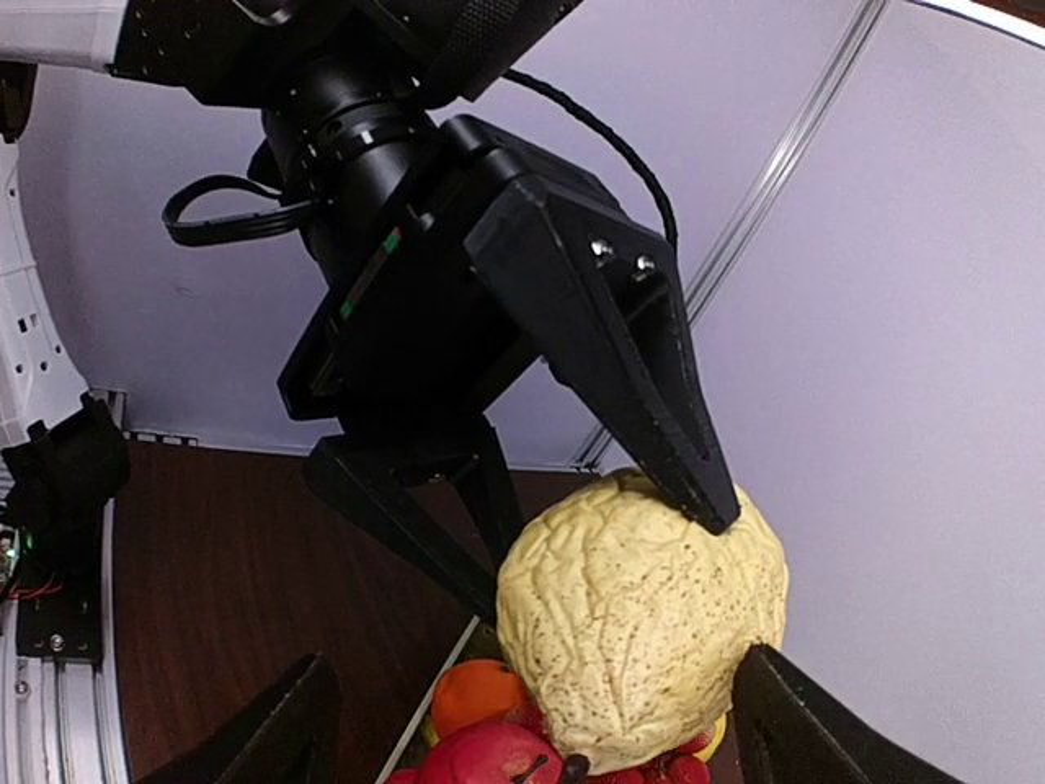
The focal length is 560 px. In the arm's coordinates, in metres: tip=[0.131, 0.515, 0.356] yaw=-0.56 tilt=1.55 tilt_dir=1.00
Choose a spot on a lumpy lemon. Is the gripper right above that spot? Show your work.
Lumpy lemon: pixel (645, 645)
Where the gripper would land: (539, 685)
Offset right in the picture: about 0.011 m
Offset up in the picture: about 0.000 m
Picture right, in the arm's axes = (cos(yaw), sin(yaw)) = (cos(-0.56), sin(-0.56)) = (0.847, -0.531)
Picture up, in the arm's axes = (-sin(yaw), cos(yaw)) = (0.531, 0.847)
Move = offset right * picture right + offset up * picture up = 0.011 * (0.847, -0.531) + 0.000 * (0.531, 0.847) = (0.009, -0.006) m
Goal = tip + move = (0.131, 0.515) + (0.009, -0.006) = (0.140, 0.509) m
Length of the move = sqrt(0.009^2 + (-0.006)^2) = 0.011 m
Lined up (within 0.02 m)? 0.011 < 0.02, so yes
